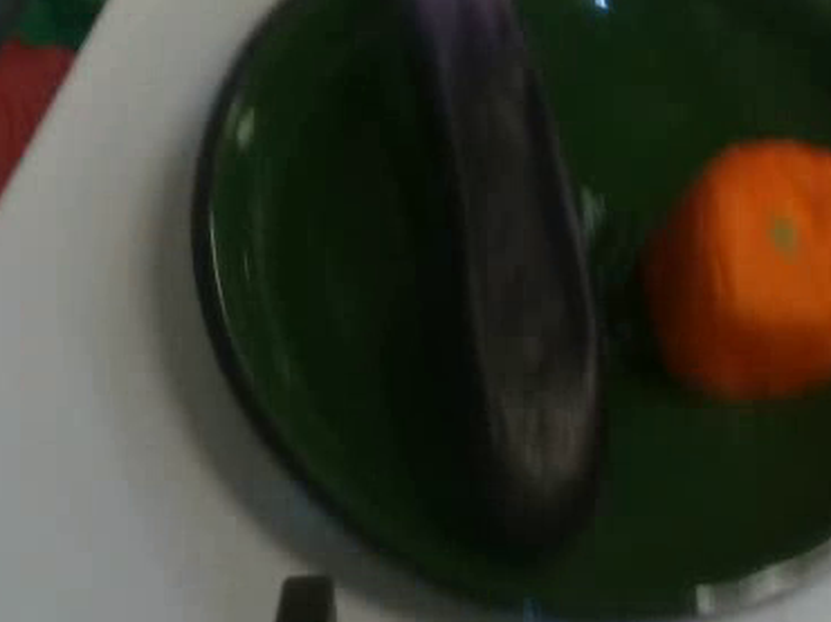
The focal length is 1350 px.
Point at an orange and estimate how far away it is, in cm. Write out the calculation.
Pixel: (760, 266)
Edge pixels: (760, 142), (760, 398)
Span in pixels = 398 - 142 = 256 px
Real span ≈ 7.3 cm
Depth = focal length · real span / span in pixels = 1350 · 7.3 / 256 = 38.5 cm
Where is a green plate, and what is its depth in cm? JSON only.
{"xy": [335, 239], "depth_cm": 40.3}
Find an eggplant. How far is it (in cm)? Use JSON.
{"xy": [497, 216], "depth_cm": 36.8}
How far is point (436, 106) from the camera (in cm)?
37.8
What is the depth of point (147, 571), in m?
0.369
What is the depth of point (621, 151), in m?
0.423
